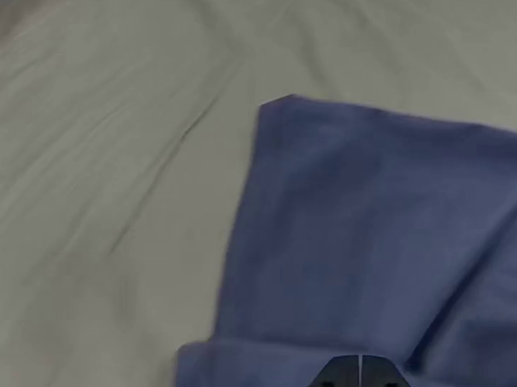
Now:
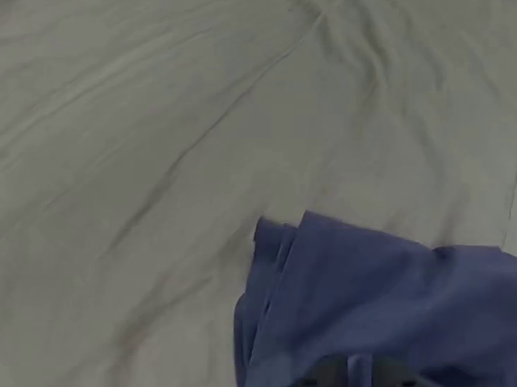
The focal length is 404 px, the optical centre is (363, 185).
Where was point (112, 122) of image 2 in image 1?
[19, 261]
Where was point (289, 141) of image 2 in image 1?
[205, 241]
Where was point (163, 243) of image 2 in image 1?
out of view
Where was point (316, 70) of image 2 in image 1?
[240, 127]
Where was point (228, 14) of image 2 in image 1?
[140, 80]
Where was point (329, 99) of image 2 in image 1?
[255, 166]
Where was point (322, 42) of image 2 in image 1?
[249, 85]
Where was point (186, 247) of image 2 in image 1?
out of view
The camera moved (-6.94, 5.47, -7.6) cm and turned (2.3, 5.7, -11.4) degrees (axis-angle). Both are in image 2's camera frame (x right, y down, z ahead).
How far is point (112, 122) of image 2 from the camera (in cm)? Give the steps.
Match in image 1: (19, 261)
Lens distortion: too large to triangulate
Depth by eye ≈ 24.9 cm
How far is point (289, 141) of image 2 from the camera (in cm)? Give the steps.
Match in image 1: (205, 241)
Lens distortion: too large to triangulate
Depth by eye ≈ 29.8 cm
